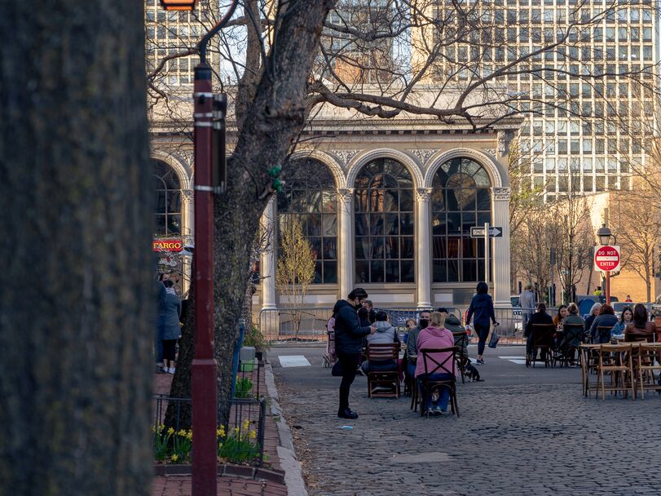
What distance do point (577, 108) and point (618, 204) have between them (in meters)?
42.8

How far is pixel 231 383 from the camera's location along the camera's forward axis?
33.4 feet

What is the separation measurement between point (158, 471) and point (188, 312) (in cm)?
166

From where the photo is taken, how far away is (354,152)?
42459 mm

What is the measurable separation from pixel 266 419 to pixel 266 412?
1.19ft

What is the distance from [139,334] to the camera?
100 inches

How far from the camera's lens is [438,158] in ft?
139

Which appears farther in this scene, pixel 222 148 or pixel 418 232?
pixel 418 232

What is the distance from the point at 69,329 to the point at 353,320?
11749 millimetres

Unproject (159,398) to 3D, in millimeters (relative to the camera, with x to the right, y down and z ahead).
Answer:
(-1437, 1263, 9194)

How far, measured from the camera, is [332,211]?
1695 inches

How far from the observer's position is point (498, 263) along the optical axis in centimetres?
4270

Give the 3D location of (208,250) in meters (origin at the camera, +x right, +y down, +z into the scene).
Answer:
(-0.70, 0.01, 6.25)

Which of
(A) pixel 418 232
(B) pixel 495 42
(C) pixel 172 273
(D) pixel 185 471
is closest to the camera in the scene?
(D) pixel 185 471

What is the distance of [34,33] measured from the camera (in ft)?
7.99

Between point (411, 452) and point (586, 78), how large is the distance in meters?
6.12

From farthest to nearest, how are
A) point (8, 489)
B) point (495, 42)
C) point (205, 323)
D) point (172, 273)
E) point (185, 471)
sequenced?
point (172, 273) > point (495, 42) > point (185, 471) > point (205, 323) > point (8, 489)

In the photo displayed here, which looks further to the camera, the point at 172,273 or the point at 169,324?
the point at 172,273

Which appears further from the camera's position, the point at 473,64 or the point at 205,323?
the point at 473,64

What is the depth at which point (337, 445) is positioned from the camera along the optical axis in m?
12.0

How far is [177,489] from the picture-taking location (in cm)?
791

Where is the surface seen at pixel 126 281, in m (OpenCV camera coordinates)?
(-0.47, 0.08, 2.51)

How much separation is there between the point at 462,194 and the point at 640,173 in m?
8.17
